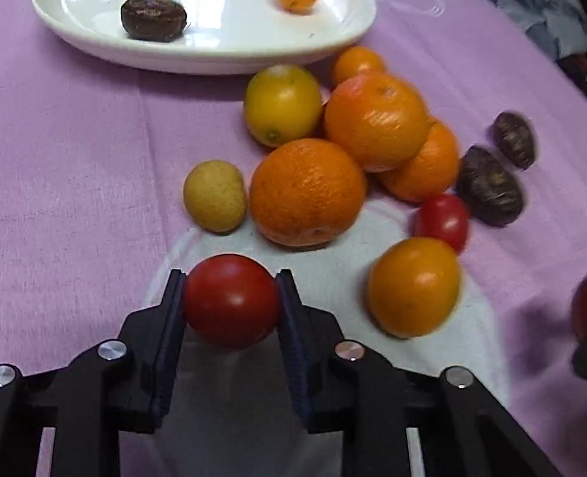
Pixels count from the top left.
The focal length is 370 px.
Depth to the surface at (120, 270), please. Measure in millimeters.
Depth: 129 millimeters.
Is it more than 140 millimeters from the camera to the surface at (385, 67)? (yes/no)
yes
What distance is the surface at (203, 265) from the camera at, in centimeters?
11.1 centimeters, roughly.
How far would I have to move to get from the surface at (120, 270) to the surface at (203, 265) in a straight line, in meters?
The distance is about 0.042 meters.
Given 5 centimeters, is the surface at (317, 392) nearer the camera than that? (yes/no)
no
